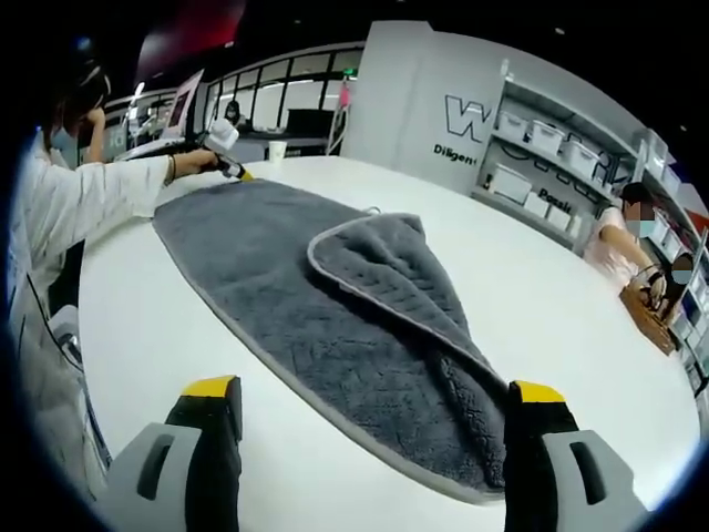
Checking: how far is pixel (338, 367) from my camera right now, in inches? Approximately 6.7 in
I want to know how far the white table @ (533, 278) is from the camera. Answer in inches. Approximately 15.9 in
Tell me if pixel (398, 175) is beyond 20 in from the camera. Yep
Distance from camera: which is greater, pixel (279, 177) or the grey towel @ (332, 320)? Pixel (279, 177)
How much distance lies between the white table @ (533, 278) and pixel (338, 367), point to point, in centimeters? Approximately 44.5 cm
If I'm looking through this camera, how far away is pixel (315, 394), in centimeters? Approximately 14.8 cm
